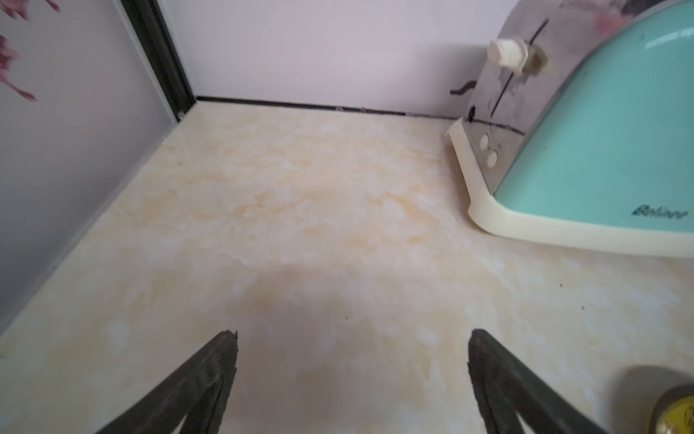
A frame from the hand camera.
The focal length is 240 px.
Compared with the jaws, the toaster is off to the right.
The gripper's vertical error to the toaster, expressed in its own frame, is 0.051 m up.
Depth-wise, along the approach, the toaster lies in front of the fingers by 0.114 m.
